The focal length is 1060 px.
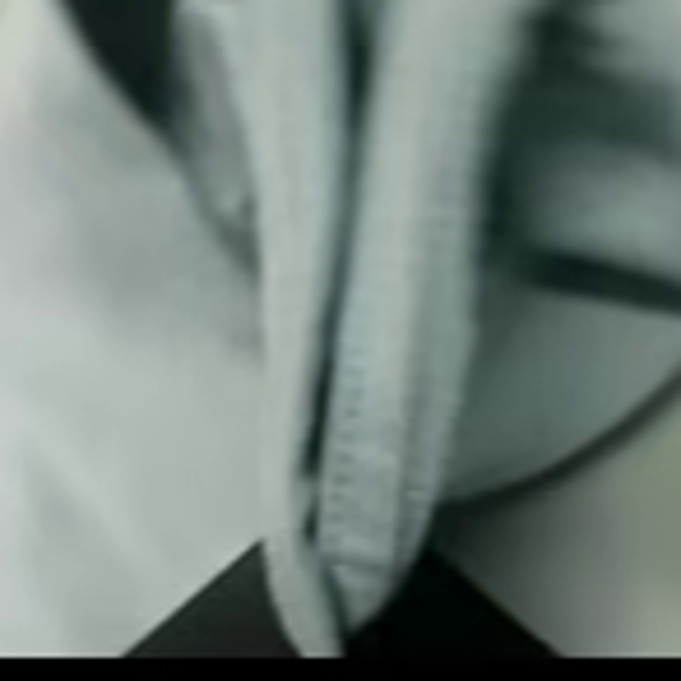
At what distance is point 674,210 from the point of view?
0.146m

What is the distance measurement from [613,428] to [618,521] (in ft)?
0.048

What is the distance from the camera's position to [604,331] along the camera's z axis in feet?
0.514

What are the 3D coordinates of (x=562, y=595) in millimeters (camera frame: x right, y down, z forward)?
(36, 41, 171)

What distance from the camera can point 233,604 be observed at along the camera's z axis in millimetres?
147

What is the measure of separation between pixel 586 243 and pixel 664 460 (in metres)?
0.034

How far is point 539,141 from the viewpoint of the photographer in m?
0.152

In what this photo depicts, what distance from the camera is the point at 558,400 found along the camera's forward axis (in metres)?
0.161

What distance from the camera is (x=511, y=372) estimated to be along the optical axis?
16.3 centimetres

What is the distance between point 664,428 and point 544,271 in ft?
0.094

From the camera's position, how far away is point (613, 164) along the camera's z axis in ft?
0.491

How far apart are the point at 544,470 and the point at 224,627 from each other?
5.8 centimetres

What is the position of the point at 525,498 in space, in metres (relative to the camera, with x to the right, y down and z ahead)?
(0.030, 0.025, 0.172)

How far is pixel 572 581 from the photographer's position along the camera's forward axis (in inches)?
6.69

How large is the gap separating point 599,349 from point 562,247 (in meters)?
0.016

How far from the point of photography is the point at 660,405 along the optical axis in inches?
6.02

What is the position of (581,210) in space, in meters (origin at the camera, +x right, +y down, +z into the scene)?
(0.035, -0.019, 0.153)
